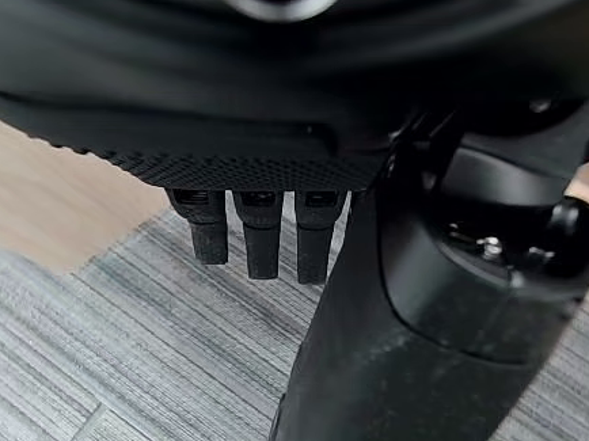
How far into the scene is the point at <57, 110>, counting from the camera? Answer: 2.5 in
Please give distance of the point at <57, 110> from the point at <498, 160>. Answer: 2.6 in
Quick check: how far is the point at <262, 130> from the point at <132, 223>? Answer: 18.7 in
